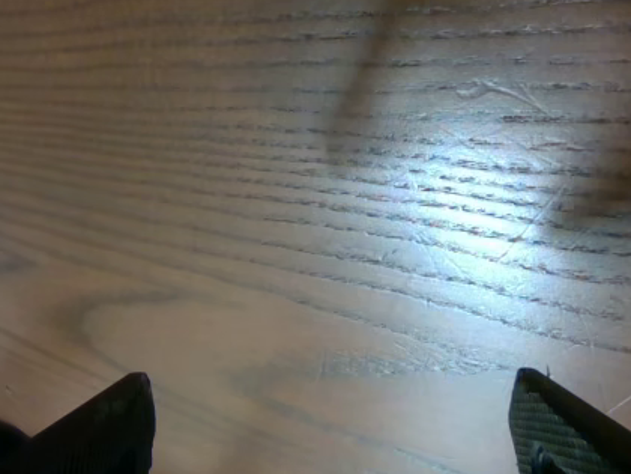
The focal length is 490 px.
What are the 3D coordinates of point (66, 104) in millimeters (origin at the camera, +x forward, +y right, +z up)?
(144, -73, 39)

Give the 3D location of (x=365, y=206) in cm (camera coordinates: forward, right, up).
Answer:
(12.1, 1.3, 0.7)

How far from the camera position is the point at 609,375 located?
119 mm

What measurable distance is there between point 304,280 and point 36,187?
0.343ft

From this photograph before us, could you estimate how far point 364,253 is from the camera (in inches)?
5.09

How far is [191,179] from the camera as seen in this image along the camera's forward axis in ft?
0.460

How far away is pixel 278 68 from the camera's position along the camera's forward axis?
108mm

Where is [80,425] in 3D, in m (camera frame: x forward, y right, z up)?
(0.074, -0.035, -0.028)

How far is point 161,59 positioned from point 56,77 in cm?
4.0

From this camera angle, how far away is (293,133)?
11.7 cm

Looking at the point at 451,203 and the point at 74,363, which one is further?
the point at 74,363

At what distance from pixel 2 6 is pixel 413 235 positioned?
0.126m

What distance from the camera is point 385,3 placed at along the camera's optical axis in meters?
0.091

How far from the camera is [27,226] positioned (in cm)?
19.3

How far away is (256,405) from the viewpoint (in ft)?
0.661

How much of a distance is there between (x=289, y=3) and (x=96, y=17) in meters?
0.054

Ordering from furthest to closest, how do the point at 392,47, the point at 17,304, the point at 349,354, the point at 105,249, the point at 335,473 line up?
1. the point at 17,304
2. the point at 335,473
3. the point at 105,249
4. the point at 349,354
5. the point at 392,47

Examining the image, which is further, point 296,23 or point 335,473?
point 335,473

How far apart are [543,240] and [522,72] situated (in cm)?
3.8

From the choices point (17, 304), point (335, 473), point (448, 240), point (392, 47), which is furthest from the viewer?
point (17, 304)

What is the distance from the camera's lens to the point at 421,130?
10.3 cm

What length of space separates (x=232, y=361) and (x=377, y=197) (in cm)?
10.3
